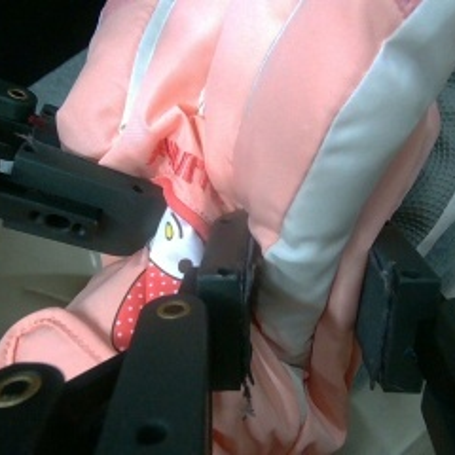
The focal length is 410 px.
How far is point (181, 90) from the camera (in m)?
0.089
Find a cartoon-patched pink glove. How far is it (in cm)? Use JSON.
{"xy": [253, 101], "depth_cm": 7.6}
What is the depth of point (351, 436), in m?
0.182
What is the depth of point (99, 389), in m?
0.062
